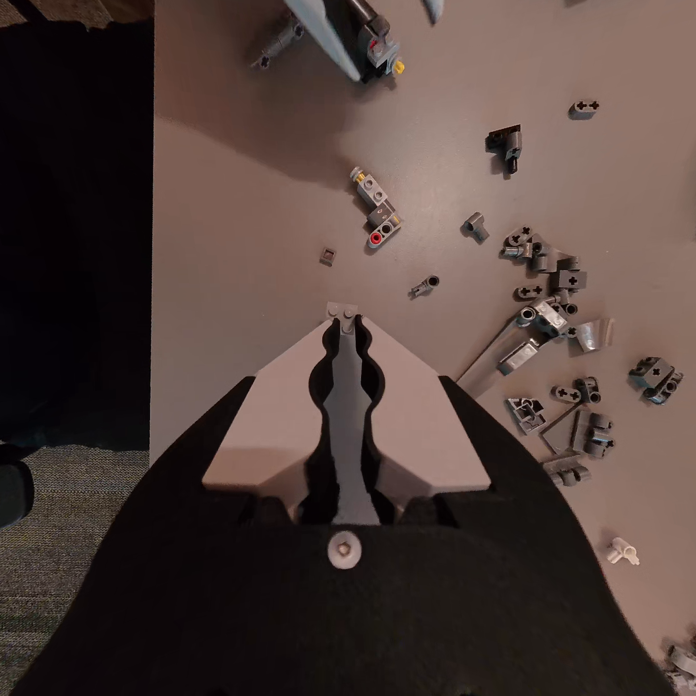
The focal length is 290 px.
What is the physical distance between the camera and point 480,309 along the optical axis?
0.572 feet

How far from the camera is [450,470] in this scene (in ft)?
0.22

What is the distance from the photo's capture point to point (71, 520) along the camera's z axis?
0.91 meters

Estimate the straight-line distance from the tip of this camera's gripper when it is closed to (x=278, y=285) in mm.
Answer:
50

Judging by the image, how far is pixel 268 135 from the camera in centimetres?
16.8

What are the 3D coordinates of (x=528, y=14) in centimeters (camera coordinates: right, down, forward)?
(10.4, -19.3, 16.9)

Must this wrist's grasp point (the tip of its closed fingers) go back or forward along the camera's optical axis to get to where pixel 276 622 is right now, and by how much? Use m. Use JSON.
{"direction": "back", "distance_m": 0.111}

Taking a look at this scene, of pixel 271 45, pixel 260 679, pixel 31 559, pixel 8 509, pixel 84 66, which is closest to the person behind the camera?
pixel 260 679

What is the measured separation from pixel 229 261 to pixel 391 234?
96mm

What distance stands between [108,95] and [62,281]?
192mm

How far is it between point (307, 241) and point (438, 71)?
125 mm

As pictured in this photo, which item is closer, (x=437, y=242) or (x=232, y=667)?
(x=232, y=667)

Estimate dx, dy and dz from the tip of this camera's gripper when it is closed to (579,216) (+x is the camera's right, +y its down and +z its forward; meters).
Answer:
(0.137, -0.063, 0.021)

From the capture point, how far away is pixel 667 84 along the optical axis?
17.2 centimetres

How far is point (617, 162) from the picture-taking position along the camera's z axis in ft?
0.57

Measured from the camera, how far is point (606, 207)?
174mm

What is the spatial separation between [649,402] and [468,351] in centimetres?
11.6

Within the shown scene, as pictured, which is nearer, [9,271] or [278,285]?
[278,285]

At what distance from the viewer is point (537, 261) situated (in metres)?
0.17

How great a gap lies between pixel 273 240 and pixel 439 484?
15.5 centimetres

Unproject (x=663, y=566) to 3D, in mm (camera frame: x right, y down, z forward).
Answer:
(195, 135, 181)

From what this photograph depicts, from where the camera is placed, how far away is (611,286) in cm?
17.6

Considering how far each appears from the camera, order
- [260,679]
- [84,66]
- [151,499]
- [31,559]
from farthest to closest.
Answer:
[31,559] → [84,66] → [151,499] → [260,679]

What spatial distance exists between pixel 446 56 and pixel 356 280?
139 mm

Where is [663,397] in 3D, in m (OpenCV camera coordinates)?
(0.184, 0.029, 0.170)

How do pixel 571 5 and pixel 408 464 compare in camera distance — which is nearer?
pixel 408 464

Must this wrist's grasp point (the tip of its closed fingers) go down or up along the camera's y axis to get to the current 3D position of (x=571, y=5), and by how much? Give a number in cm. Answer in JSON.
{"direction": "up", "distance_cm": 18.4}
